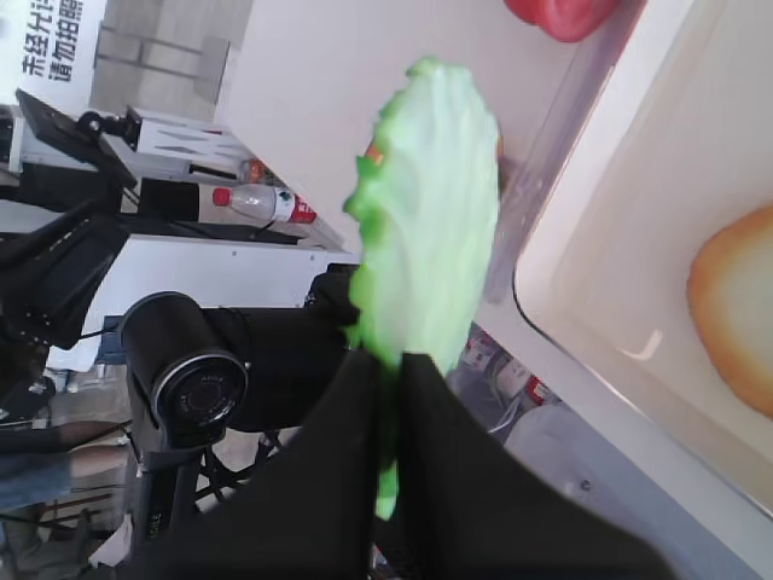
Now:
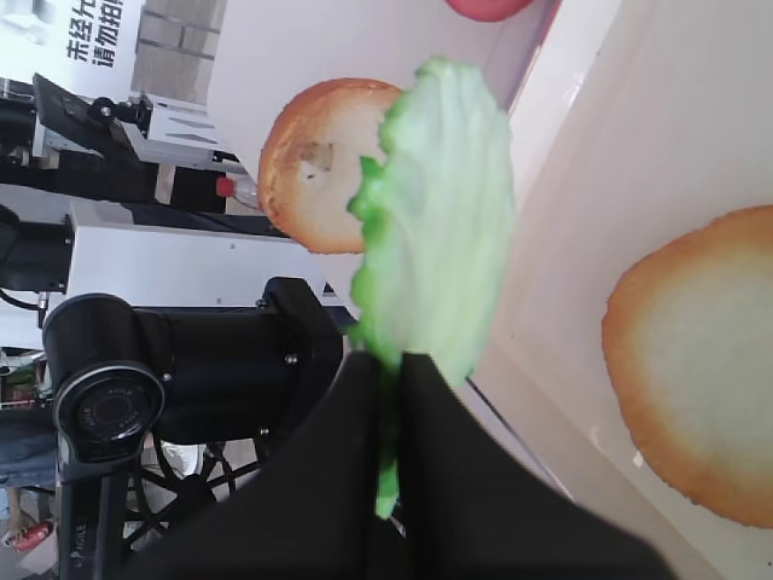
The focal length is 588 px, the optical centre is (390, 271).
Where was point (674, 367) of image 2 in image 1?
[754, 314]
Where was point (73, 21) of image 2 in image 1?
[28, 36]
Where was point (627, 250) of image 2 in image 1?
[697, 226]
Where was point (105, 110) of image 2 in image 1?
[94, 124]
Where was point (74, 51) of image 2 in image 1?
[29, 66]
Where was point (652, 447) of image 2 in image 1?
[739, 380]
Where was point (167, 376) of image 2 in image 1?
[247, 364]
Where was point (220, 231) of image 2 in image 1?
[218, 240]
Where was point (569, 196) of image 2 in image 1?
[639, 184]
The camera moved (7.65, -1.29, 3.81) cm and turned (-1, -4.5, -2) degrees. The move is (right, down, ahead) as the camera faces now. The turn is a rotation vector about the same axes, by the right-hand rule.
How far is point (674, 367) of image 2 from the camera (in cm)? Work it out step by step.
In image 1: (754, 314)
Lens distortion: small
Corrected for the turn = (754, 314) rotated by (1, 4.5, 2) degrees = (819, 320)
Shift in x = 819 - 674 = 145 px
Pixels from centre = 819 - 390 = 429 px
Depth = (focal length * move right - pixels from centre * move ahead) / shift = (588 * 7.65 - 429 * 3.81) / 145 = (4498.2 - 1634.49) / 145 = 2863.71 / 145 = 19.7 cm
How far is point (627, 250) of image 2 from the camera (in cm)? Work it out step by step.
In image 1: (697, 226)
Lens distortion: small
Corrected for the turn = (697, 226) rotated by (1, 4.5, 2) degrees = (761, 225)
Shift in x = 761 - 627 = 134 px
Pixels from centre = 761 - 390 = 371 px
Depth = (focal length * move right - pixels from centre * move ahead) / shift = (588 * 7.65 - 371 * 3.81) / 134 = (4498.2 - 1413.51) / 134 = 3084.69 / 134 = 23.0 cm
